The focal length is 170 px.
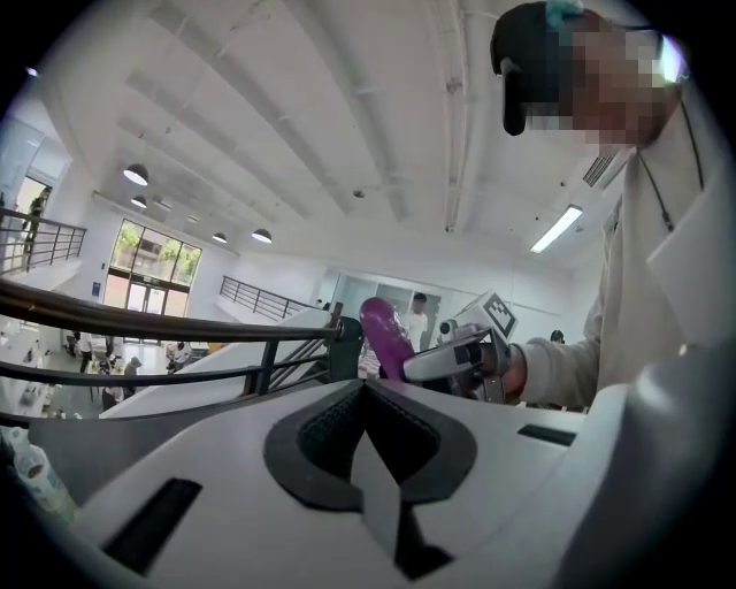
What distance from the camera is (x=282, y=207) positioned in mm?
4367

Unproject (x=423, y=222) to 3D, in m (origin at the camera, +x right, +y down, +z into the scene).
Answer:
(1.335, -1.567, 3.634)

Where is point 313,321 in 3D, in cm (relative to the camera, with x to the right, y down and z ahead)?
(-100.2, 57.9, 330.7)

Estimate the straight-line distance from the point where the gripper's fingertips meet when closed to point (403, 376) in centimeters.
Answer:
8.1

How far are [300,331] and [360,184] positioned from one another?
10.582 ft

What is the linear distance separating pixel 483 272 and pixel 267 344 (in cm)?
364.8

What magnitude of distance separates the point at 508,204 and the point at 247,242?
775.0 cm

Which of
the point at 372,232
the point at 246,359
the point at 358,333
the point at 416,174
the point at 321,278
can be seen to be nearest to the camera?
the point at 358,333

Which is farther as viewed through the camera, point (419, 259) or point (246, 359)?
point (419, 259)

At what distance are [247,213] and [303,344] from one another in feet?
15.66

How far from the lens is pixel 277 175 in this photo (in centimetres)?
326.3

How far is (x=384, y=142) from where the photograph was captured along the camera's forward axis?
6.832ft

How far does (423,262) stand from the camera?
346.0cm

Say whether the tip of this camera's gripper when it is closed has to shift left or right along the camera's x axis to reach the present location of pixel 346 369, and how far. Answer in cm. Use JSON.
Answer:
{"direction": "left", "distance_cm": 12.8}

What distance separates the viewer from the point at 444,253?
3.35m

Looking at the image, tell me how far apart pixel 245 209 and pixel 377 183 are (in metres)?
4.46

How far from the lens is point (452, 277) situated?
10.485 feet

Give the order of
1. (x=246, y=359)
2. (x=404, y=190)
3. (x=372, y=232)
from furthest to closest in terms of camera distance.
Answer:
(x=372, y=232) → (x=404, y=190) → (x=246, y=359)

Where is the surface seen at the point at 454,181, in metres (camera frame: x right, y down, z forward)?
(1.335, -1.642, 2.136)

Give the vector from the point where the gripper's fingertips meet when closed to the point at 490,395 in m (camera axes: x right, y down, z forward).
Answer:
(0.145, 0.072, 0.055)

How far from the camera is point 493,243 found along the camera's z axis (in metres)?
3.02

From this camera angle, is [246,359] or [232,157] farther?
[232,157]

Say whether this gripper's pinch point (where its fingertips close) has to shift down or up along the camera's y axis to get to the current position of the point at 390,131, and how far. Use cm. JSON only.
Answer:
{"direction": "up", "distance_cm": 227.7}

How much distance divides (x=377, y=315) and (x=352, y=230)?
171.19 inches

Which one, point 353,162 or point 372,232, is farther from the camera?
point 372,232

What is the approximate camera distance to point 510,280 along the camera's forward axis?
2.78 m

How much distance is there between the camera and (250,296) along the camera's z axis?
17.094 ft
